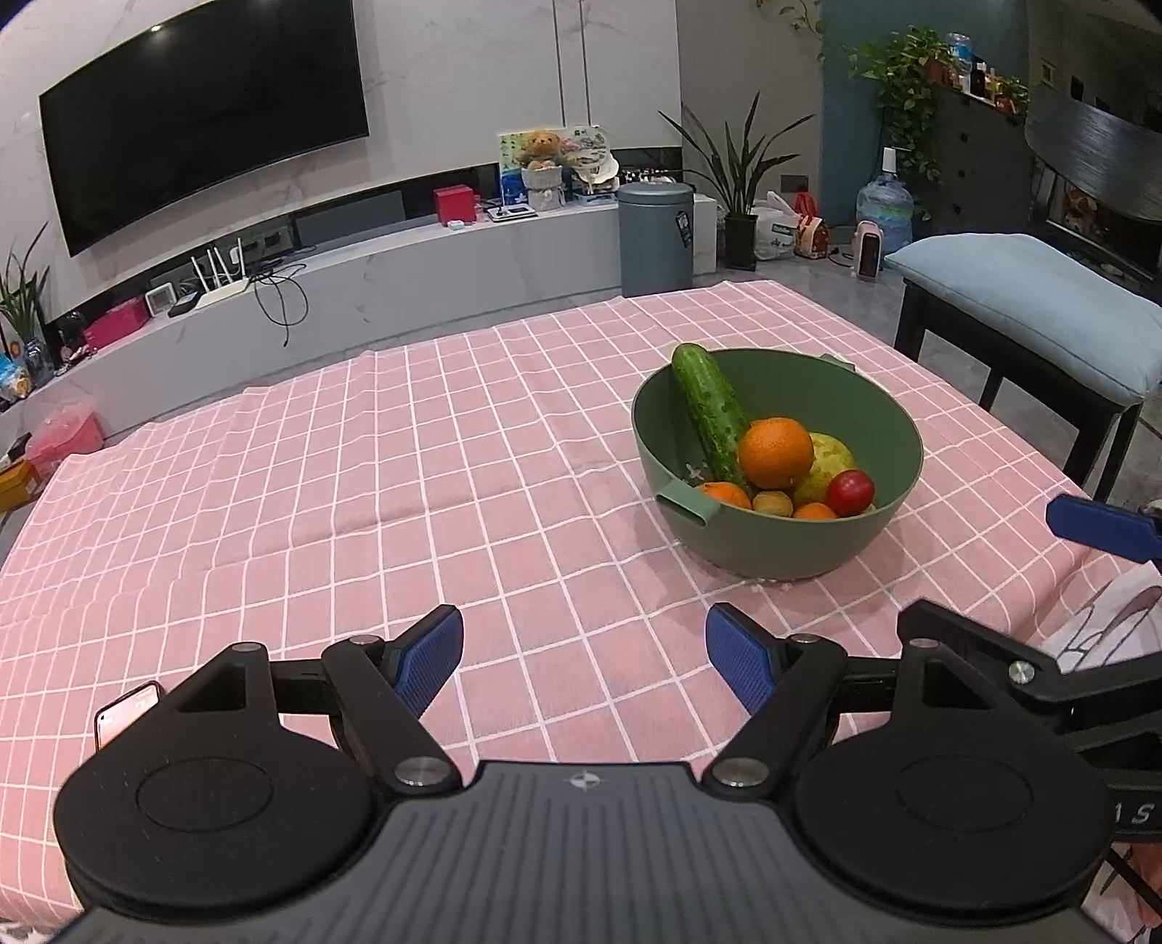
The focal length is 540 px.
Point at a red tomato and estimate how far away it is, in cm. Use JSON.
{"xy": [853, 489], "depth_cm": 29.7}
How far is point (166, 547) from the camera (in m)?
0.39
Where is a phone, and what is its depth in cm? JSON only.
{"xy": [139, 696], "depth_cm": 25.8}
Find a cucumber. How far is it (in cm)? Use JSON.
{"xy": [720, 421], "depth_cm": 34.4}
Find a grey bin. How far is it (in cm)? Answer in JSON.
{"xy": [655, 211], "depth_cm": 151.1}
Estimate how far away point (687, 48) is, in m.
1.57
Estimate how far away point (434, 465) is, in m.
0.45
